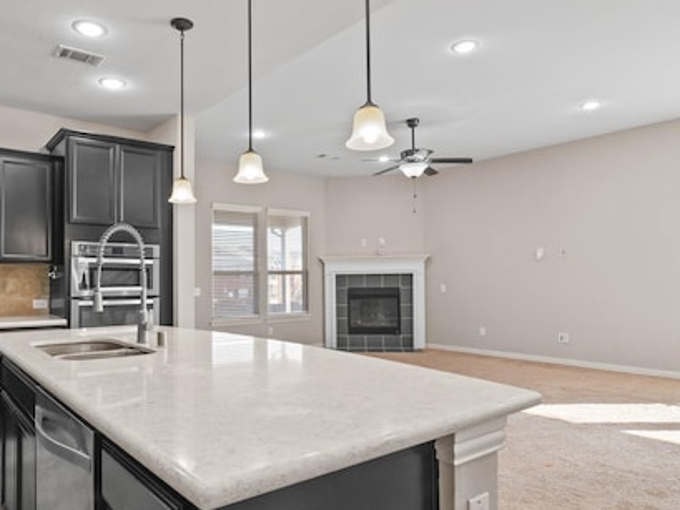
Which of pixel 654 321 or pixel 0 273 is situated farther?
pixel 654 321

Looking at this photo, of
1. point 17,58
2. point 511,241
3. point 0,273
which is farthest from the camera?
point 511,241

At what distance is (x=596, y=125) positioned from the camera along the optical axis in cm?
602

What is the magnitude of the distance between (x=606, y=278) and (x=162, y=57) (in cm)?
568

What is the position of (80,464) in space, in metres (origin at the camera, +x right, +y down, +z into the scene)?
(-0.63, 0.51, 1.08)

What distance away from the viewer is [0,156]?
3.53 metres

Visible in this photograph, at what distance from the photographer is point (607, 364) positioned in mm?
6397

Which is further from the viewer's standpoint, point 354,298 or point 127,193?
point 354,298

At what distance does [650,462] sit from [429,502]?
2850 millimetres

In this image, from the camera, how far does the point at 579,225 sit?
6645 millimetres

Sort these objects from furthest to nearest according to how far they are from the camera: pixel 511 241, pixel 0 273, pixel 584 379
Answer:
1. pixel 511 241
2. pixel 584 379
3. pixel 0 273

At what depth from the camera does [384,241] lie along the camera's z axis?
26.9 ft

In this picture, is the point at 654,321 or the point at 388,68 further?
the point at 654,321

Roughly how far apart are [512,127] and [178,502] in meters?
5.92

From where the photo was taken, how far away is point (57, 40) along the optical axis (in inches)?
114

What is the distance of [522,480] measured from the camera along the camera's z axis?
288 cm

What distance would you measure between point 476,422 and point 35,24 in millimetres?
3140

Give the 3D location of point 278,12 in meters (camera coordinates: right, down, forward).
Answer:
(-0.37, -1.37, 2.77)

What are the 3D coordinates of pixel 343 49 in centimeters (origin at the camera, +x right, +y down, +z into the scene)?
(0, -152, 368)

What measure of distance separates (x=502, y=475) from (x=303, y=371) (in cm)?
199

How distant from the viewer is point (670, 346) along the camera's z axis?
5.97 meters

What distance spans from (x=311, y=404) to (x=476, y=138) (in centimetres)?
578

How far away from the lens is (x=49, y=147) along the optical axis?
3.89 meters
